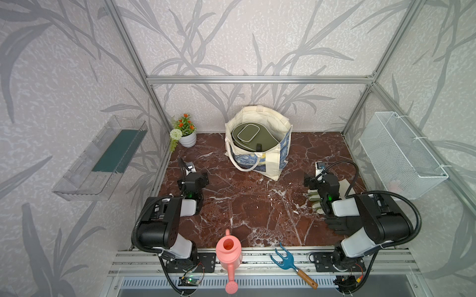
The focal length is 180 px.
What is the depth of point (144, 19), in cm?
76.6
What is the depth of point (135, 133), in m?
0.723
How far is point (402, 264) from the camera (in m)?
0.755
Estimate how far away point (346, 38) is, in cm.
83.7
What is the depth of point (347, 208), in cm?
61.5
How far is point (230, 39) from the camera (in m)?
0.836
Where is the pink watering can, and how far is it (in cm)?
(229, 255), 66.9 cm
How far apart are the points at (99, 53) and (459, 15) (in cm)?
125.9
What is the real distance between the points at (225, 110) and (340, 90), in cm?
68.1
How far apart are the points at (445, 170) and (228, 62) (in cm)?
96.2
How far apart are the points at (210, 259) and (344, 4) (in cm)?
117.6
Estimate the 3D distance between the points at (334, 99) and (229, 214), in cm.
88.4
